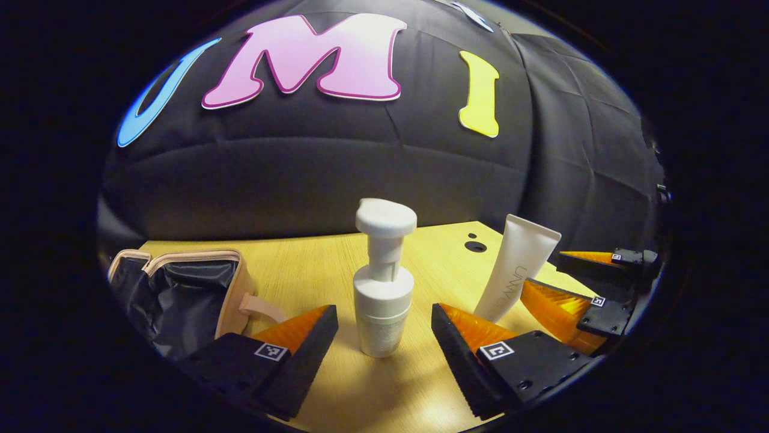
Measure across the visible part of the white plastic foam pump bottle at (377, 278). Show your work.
True span ≈ 4.1 cm
Edges: (353, 277), (413, 280)
Span in the image = √((413 - 353)² + (280 - 277)²) = 60 px
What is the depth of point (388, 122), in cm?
32.8
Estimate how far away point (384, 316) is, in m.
0.122
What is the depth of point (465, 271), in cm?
35.6
